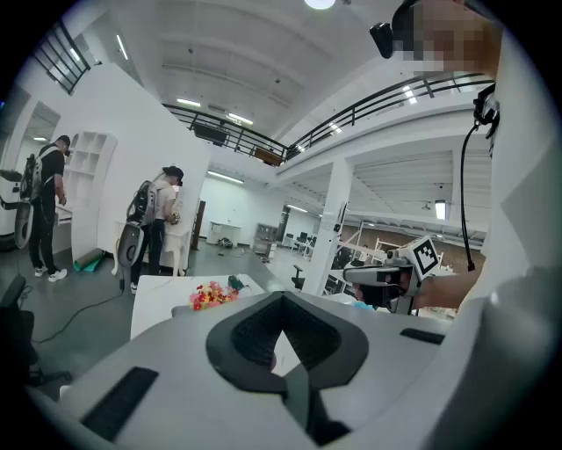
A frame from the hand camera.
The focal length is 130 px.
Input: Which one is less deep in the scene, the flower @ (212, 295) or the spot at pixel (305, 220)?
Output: the flower @ (212, 295)
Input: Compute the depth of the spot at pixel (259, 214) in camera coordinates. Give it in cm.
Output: about 498.1cm
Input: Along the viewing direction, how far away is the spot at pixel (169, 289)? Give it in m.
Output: about 0.510m
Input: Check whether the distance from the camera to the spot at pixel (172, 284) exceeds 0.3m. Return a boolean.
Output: true
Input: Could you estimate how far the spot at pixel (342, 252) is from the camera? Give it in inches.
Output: about 148.0in
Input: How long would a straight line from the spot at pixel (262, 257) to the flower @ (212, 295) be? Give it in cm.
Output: about 431.9cm
